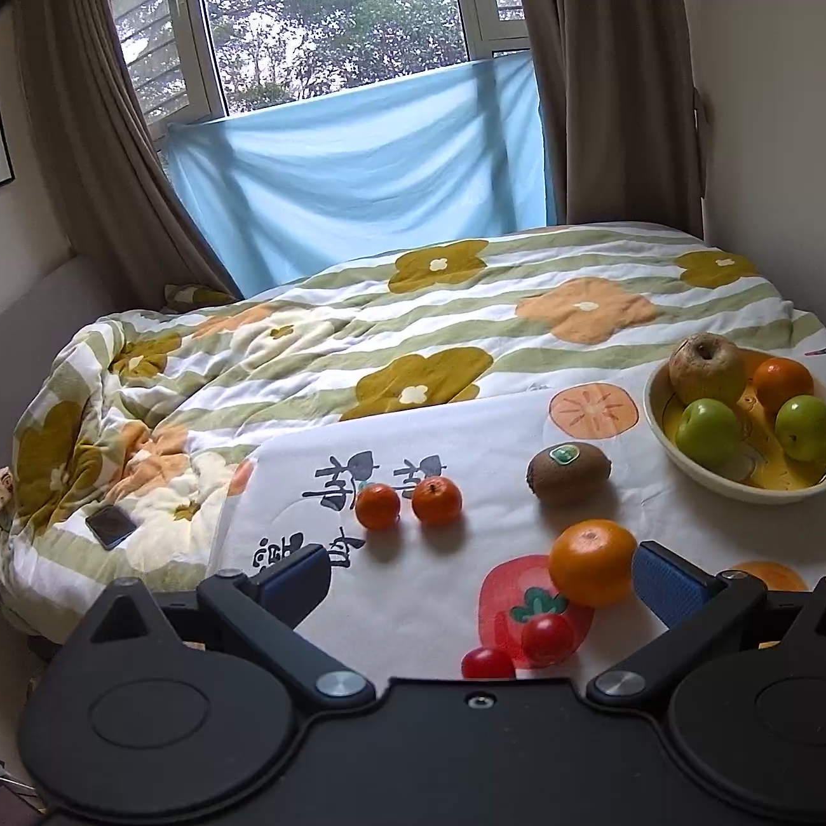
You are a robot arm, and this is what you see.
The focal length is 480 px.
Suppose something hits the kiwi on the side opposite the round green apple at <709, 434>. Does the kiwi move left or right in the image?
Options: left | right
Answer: right
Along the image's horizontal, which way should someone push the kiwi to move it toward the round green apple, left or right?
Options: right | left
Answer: right
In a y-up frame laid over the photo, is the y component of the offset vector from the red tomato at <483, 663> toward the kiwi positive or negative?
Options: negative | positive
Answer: positive
